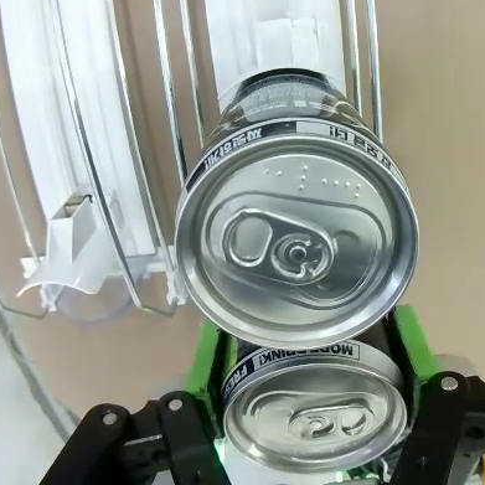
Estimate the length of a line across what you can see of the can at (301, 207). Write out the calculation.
Actual span ≈ 5.4 cm
Opposite edges: (189, 292), (382, 147)
Apparent span = sqrt((382 - 189)^2 + (292 - 147)^2) = 241 px
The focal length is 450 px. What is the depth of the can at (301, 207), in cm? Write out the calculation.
Depth = focal length * actual span / apparent span = 450 * 5.4 / 241 = 10.1 cm
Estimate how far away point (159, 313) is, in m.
0.280
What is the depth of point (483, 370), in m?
0.321
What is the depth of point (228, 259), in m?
0.098
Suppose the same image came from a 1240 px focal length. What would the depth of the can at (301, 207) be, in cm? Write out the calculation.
Depth = focal length * actual span / apparent span = 1240 * 5.4 / 241 = 27.8 cm
